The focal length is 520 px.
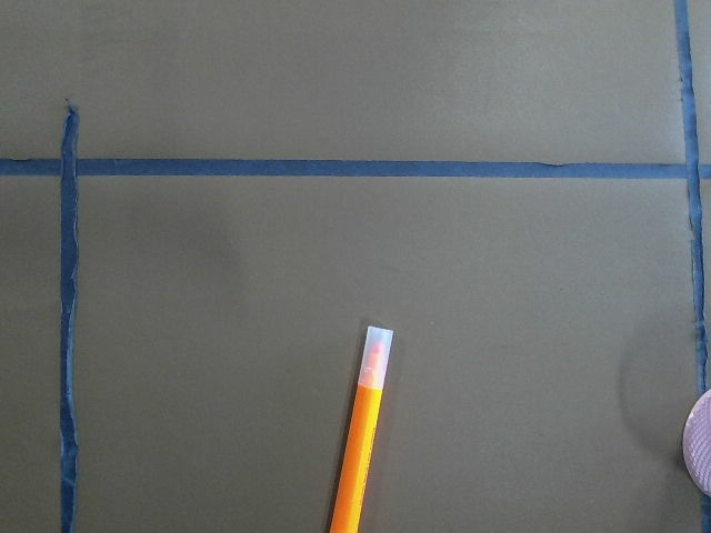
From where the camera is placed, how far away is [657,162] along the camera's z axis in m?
0.348

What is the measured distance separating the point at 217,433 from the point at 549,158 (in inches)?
10.67

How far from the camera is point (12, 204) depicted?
0.297 m

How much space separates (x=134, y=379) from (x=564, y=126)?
0.313m

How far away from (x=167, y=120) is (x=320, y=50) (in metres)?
0.104

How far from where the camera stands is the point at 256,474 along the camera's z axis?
0.306 meters

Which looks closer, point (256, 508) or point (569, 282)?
point (256, 508)

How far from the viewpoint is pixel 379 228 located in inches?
12.71

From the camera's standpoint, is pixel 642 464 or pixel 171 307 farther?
pixel 642 464

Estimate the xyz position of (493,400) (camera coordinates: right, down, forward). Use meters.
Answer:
(0.087, 0.083, 0.326)

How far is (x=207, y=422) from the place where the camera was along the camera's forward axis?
0.998ft

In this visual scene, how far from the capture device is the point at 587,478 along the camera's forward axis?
0.331 meters

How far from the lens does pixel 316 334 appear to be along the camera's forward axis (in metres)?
0.315

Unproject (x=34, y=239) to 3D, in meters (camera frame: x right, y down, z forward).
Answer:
(-0.185, -0.017, 0.297)

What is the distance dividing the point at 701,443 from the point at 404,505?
194 millimetres

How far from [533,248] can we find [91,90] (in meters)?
0.288

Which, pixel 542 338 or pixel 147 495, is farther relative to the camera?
pixel 542 338

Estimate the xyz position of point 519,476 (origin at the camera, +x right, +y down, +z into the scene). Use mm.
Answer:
(103, 131, 326)

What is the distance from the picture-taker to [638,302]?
0.341 metres

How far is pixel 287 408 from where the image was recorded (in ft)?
1.018

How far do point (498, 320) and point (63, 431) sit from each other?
26.7 centimetres
